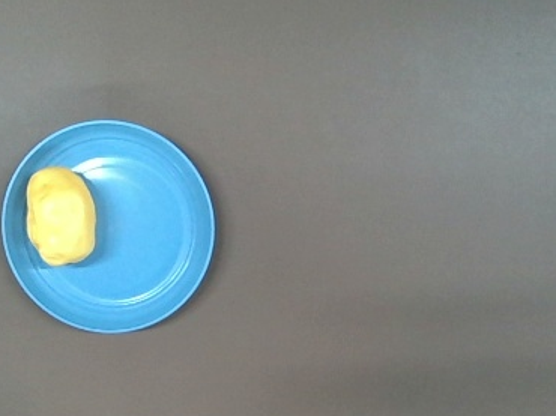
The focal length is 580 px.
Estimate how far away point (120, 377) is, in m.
0.590
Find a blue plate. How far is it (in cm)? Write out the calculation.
Position in the image: (146, 265)
Edge pixels: (2, 226), (214, 226)
Span in the image = 214 - 2 = 212 px
Actual span ≈ 19.8 cm
Distance from the camera = focal length * actual span / span in the image = 580 * 19.8 / 212 = 54.2 cm
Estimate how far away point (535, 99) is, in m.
0.543
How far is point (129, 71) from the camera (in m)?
0.539
